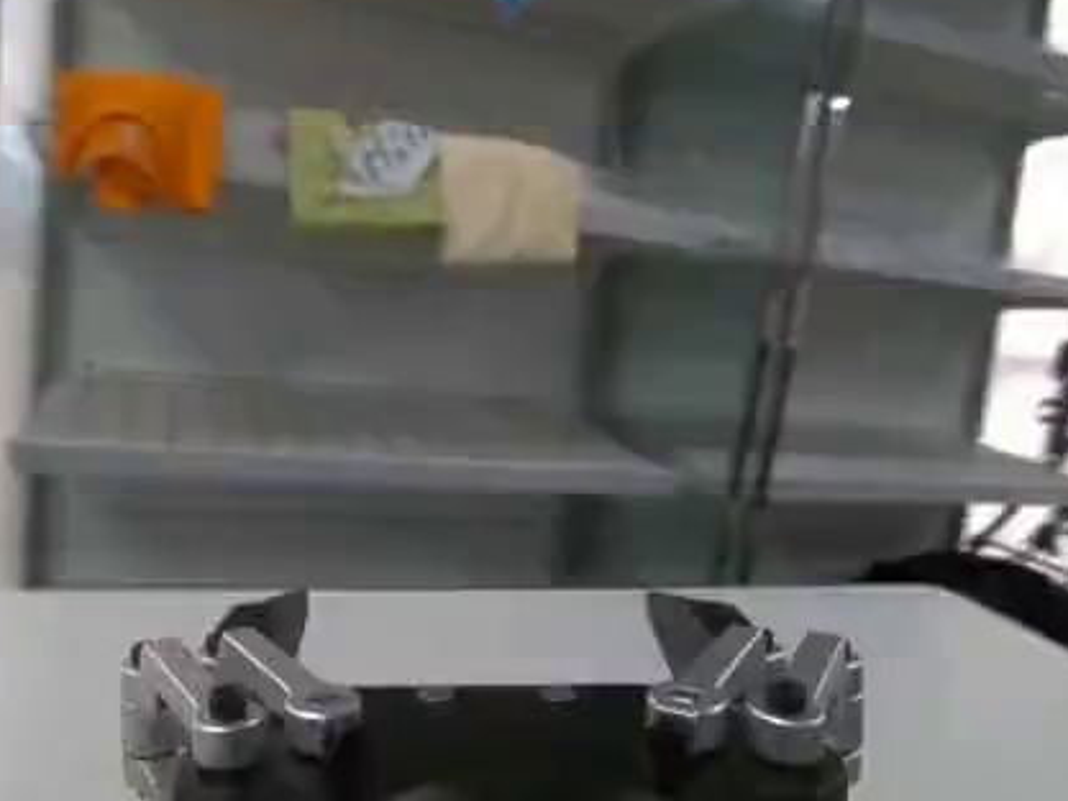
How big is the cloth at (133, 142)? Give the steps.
Actual size ~ 17.9 cm
Edge pixels: (54, 140), (220, 146)
Size in the image = sqrt((220 - 54)**2 + (146 - 140)**2) = 166 px
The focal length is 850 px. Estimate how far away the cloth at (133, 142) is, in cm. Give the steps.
Distance = focal length * actual size / size in the image = 850 * 17.9 / 166 = 91.7 cm
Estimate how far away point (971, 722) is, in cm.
48.7
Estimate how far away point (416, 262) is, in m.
1.454
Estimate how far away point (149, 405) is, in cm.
120.9
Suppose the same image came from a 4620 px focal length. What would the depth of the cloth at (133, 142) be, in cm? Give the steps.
Distance = focal length * actual size / size in the image = 4620 * 17.9 / 166 = 498.2 cm
